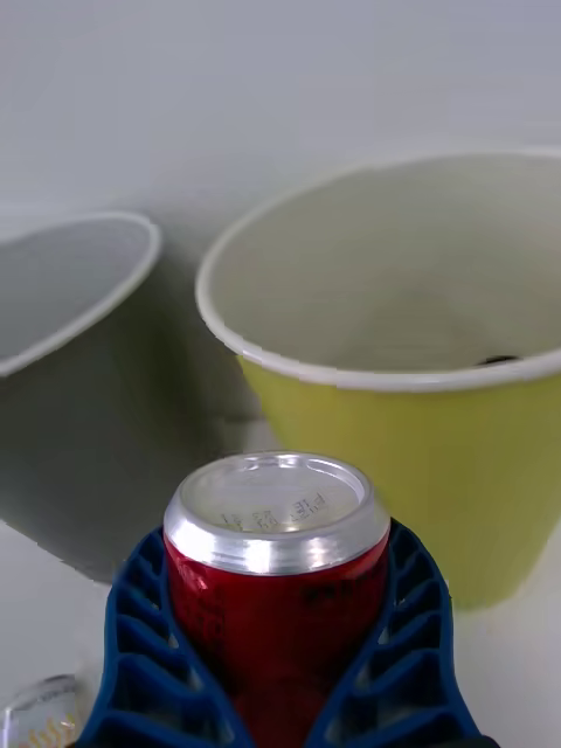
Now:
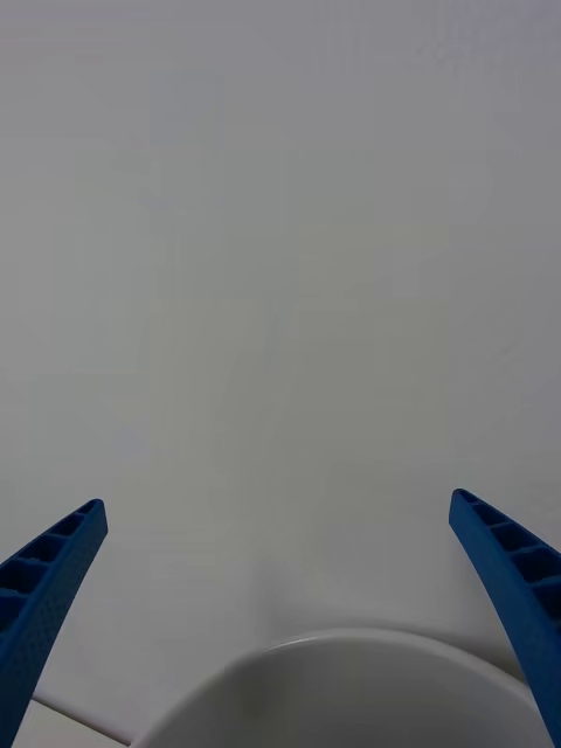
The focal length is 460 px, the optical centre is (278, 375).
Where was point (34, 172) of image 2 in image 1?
out of view
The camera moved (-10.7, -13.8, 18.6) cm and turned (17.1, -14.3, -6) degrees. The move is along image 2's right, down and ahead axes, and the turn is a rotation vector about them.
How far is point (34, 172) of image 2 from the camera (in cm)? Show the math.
In image 1: out of view, so can't triangulate
Estimated depth ≈ 28.5 cm
